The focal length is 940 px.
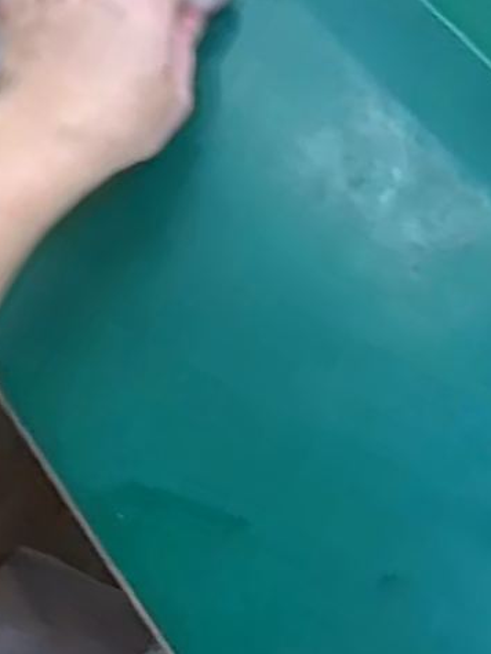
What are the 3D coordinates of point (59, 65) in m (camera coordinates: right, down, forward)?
(-0.081, -0.116, 0.418)

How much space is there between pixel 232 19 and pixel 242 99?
51mm

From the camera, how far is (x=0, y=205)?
397 millimetres

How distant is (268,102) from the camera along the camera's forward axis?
49.5 cm

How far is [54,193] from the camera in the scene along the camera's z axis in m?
0.412

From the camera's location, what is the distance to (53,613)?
1062 mm

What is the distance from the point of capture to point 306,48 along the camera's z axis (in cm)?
50.3

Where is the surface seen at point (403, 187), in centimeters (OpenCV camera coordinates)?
(8.0, -7.1, 46.9)

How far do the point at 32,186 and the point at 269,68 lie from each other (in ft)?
0.535

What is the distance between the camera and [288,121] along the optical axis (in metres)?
0.490

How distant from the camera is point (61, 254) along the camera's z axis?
1.572 feet

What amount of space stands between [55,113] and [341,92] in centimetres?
15.9

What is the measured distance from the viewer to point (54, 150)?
15.95 inches

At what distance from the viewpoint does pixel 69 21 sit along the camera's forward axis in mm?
427

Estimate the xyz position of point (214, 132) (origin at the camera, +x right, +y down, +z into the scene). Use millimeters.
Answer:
(-16, -102, 490)
